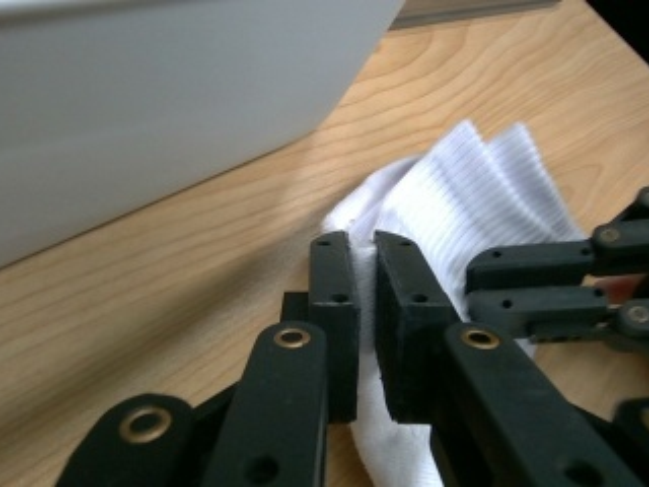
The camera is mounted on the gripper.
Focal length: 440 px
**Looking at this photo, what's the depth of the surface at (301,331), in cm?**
7.4 centimetres

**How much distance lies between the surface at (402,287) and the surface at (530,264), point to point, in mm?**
137 millimetres

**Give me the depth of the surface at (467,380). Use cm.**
6.3 centimetres

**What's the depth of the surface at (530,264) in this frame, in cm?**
20.0 centimetres

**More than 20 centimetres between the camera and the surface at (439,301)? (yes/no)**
no

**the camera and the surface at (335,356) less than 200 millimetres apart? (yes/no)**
yes

